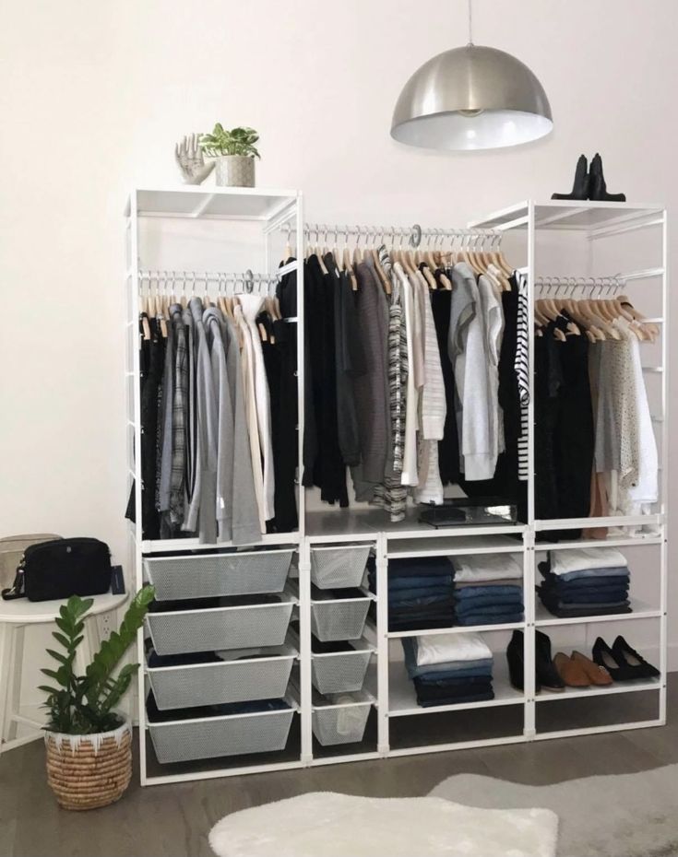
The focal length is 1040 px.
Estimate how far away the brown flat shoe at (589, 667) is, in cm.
410.5
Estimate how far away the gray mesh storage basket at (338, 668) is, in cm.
378.1
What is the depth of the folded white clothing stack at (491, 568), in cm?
396.9
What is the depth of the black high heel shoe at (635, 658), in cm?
422.7
